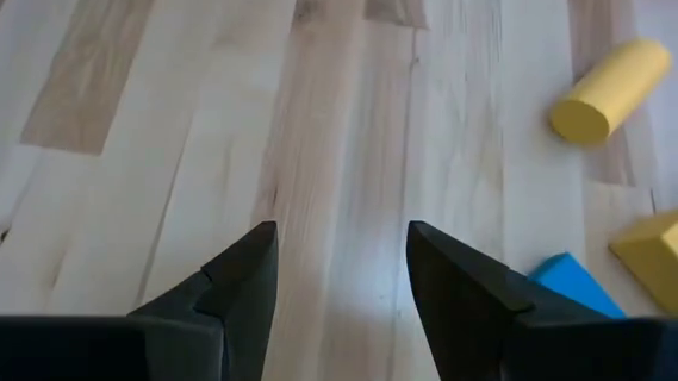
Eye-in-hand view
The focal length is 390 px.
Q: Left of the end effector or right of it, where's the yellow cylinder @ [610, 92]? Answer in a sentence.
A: To grasp the yellow cylinder @ [610, 92], the jaws have to slide right.
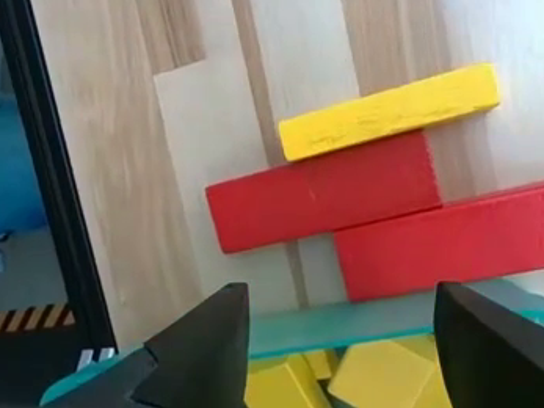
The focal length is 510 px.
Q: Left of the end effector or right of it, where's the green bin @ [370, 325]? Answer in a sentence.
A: To grasp the green bin @ [370, 325], the jaws have to slide right.
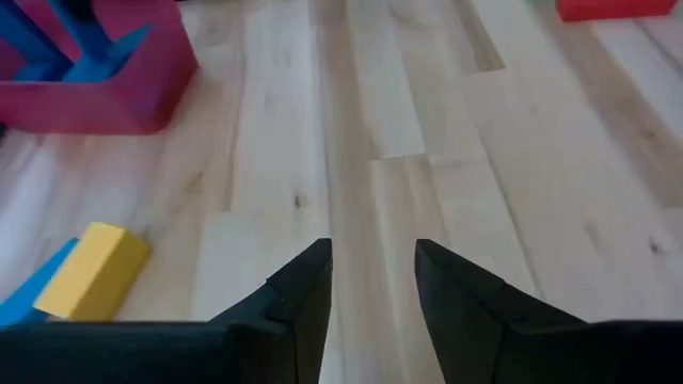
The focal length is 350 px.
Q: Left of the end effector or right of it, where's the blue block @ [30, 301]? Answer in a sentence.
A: To grasp the blue block @ [30, 301], the jaws have to slide left.
